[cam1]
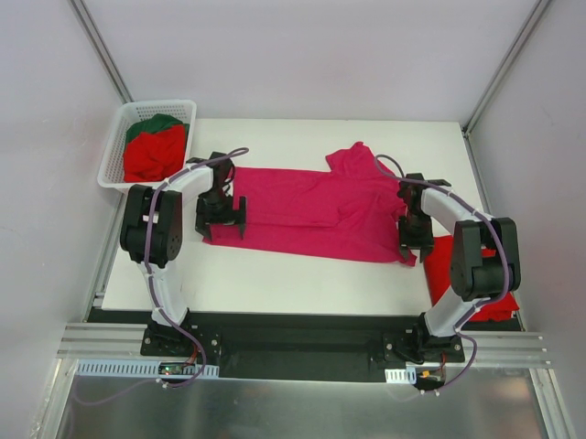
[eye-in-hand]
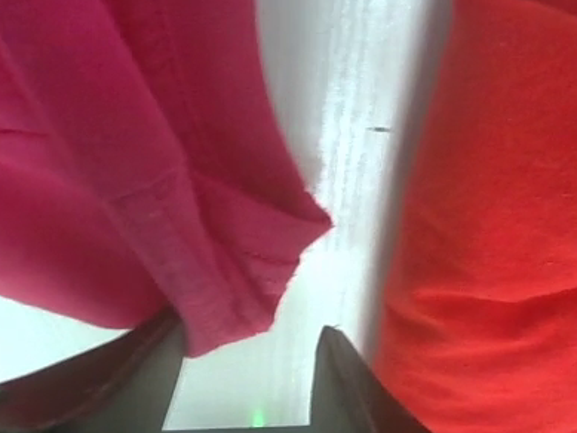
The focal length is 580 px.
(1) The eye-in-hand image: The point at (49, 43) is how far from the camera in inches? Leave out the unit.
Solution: 3.6
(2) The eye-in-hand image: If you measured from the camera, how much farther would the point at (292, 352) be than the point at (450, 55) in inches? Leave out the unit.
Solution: 4.0
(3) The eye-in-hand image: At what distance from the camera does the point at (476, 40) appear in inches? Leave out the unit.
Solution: 4.0
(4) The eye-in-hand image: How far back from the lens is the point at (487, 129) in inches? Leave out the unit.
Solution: 4.2
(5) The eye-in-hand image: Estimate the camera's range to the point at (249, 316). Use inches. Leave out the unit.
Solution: 5.8
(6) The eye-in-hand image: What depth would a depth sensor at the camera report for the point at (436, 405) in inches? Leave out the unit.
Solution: 6.9
